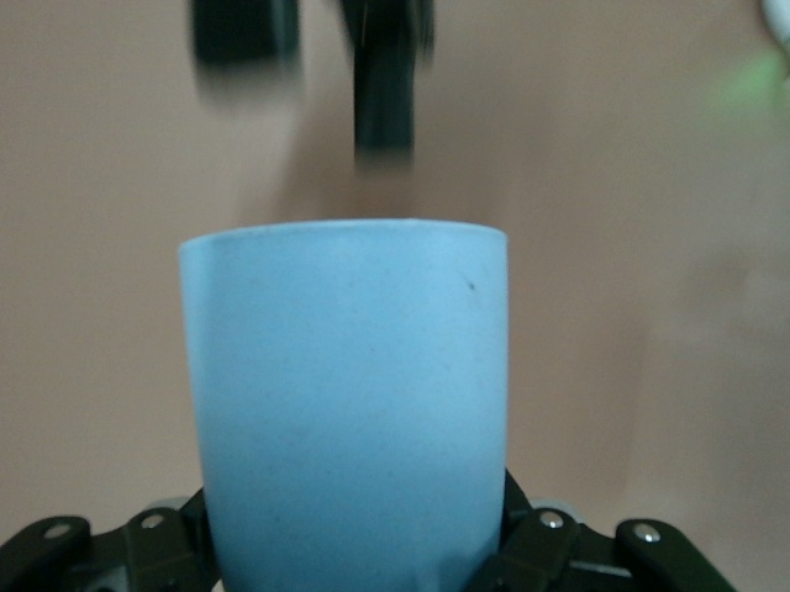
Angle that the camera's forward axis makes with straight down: 10 deg
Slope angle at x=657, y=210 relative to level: 0 deg
